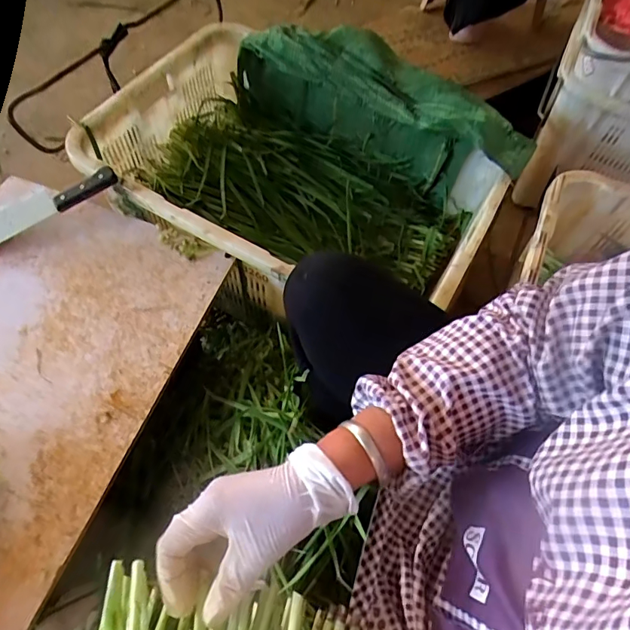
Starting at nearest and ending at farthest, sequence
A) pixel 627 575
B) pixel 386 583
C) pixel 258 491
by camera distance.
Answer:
pixel 627 575 → pixel 258 491 → pixel 386 583

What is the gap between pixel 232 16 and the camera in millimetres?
1340

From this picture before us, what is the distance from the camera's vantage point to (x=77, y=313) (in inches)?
25.37

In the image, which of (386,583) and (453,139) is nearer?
(386,583)

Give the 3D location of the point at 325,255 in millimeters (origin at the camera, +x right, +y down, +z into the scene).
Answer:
(11, -65, 509)

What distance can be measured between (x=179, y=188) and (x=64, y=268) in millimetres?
276

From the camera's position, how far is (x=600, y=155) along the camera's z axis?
1046 millimetres

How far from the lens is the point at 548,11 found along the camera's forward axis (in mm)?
1178

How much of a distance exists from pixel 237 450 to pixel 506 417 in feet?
1.189

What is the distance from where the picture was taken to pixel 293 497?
324mm

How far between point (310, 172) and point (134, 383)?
0.515 meters

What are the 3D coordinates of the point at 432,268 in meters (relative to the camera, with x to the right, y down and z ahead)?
(0.229, -0.091, 0.911)

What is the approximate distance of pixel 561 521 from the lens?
25.5 centimetres

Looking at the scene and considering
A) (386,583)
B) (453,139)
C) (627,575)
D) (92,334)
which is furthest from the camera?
(453,139)

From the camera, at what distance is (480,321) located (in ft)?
1.281

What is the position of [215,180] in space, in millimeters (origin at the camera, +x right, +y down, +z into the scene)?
(-184, -248, 859)

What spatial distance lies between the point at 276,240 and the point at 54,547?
55.2cm

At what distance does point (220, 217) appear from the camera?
0.851 m

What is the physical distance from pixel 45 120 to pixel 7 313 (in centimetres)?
75.9

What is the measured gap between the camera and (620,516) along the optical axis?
0.232 m

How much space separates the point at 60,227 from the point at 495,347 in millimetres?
643

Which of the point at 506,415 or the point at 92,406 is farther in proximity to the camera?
the point at 92,406

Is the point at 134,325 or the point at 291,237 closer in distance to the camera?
the point at 134,325
